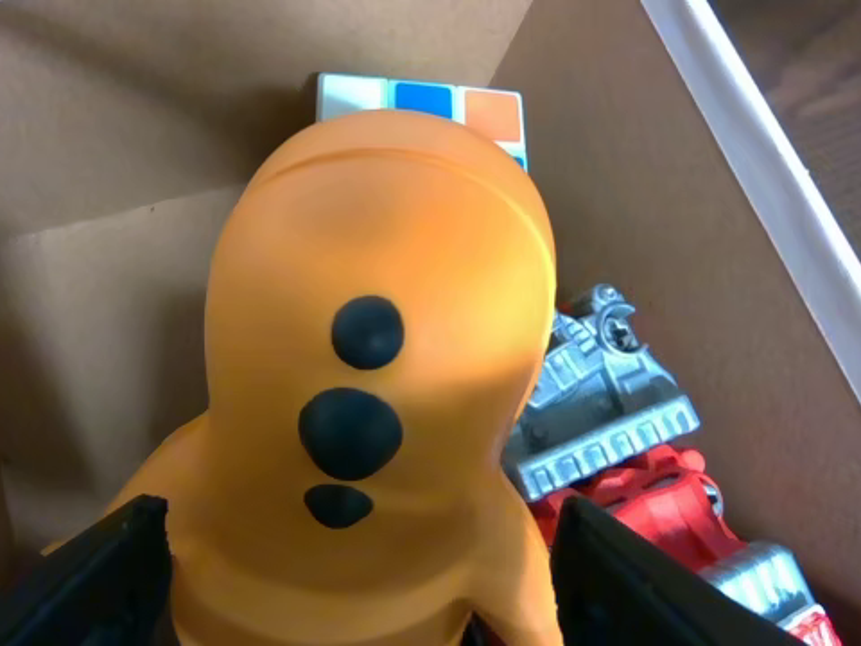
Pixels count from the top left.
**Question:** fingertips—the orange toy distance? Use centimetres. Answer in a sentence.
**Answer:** I estimate 0.4 centimetres.

